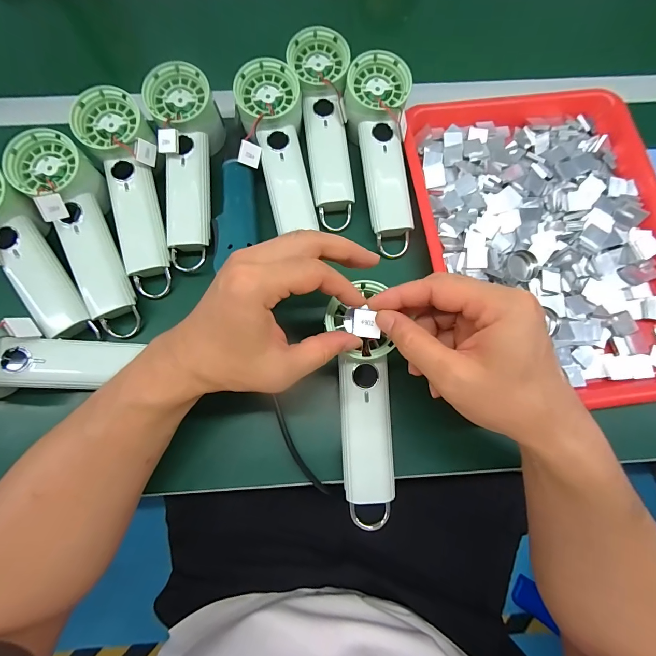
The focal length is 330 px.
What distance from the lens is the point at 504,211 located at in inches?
13.27

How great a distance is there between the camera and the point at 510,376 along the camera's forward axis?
0.606 feet

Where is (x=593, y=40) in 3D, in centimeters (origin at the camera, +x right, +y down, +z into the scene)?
(97.4, -105.6, 123.2)

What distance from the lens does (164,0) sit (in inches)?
29.45

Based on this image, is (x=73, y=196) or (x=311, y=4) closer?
(x=73, y=196)

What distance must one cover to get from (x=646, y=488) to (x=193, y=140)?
4.591 ft

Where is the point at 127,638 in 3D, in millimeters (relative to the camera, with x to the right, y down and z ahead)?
(-232, 359, 387)

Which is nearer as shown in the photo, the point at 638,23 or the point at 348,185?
the point at 348,185

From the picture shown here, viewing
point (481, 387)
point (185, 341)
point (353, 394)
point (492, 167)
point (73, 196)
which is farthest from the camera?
point (492, 167)

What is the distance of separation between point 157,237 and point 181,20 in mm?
824

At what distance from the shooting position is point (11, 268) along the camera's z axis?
0.966ft

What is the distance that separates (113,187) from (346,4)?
1155 mm

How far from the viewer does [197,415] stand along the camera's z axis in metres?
0.30

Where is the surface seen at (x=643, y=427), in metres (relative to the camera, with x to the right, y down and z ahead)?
(0.326, 0.103, 0.346)

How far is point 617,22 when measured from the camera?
3.865ft

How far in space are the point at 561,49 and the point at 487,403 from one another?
1751mm

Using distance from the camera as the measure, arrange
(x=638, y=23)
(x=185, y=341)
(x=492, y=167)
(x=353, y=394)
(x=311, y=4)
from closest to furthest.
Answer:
1. (x=185, y=341)
2. (x=353, y=394)
3. (x=492, y=167)
4. (x=311, y=4)
5. (x=638, y=23)

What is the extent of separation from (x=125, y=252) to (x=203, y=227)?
3.05 inches

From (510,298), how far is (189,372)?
7.73 inches

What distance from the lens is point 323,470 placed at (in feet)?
0.97

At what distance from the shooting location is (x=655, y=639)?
219mm

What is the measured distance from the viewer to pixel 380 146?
333 millimetres

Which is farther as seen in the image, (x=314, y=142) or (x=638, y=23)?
(x=638, y=23)
